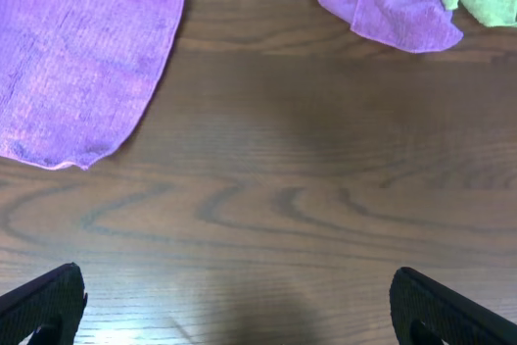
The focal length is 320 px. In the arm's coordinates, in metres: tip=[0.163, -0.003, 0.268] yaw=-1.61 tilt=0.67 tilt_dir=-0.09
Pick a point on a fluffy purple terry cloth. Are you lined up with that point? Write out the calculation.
Fluffy purple terry cloth: at (44, 67)
Where the gripper would land if lowered straight down: (224, 262)
Gap right in the image ~ -0.233 m
Gap up in the image ~ 0.237 m
Image right, in the arm's axes = (cos(yaw), sin(yaw)) = (cos(-1.61), sin(-1.61)) = (-0.039, -0.999)
Image up, in the arm's axes = (-sin(yaw), cos(yaw)) = (0.999, -0.039)
Move = gap right * image right + gap up * image up = -0.233 * (-0.039, -0.999) + 0.237 * (0.999, -0.039) = (0.246, 0.224) m
Goal = tip + move = (0.163, -0.003) + (0.246, 0.224) = (0.409, 0.221) m
Length of the move = sqrt(0.246**2 + 0.224**2) = 0.333 m
Lined up (within 0.02 m)? 0.333 >= 0.02, so no
